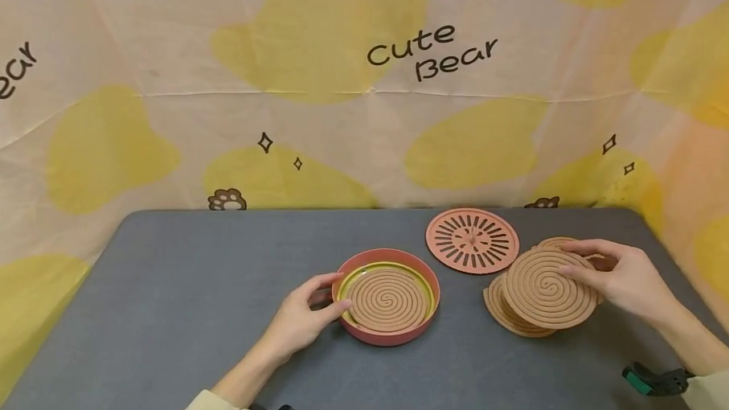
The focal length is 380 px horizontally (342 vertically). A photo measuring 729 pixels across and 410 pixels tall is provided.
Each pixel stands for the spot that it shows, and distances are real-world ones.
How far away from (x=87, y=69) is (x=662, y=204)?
956mm

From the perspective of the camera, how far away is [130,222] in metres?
0.744

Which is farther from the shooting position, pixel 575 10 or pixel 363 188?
pixel 363 188

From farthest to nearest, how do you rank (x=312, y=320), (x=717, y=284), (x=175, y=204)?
(x=175, y=204) → (x=717, y=284) → (x=312, y=320)

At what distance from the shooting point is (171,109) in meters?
0.613

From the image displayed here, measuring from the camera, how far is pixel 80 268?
0.666 metres

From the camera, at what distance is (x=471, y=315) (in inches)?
23.12

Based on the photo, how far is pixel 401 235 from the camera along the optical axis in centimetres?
71.7

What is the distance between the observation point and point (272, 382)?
0.519 meters

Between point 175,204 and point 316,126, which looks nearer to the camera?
point 316,126

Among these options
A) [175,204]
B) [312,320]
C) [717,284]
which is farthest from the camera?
[175,204]

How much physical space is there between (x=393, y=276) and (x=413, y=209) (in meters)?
0.221

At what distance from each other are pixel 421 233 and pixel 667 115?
458 millimetres

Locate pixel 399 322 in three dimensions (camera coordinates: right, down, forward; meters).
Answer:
(0.052, 0.193, 0.564)

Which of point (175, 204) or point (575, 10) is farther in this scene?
point (175, 204)

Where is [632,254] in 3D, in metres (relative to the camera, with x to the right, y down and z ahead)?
(0.323, 0.066, 0.456)

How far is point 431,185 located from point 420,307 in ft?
0.894

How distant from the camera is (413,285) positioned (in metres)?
0.603

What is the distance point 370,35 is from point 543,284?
457mm

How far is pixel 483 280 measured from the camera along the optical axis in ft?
2.070

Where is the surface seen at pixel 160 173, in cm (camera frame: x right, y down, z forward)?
(-37.5, -6.4, 70.1)

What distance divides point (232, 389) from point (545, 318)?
15.90 inches

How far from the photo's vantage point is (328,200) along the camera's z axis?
760 millimetres
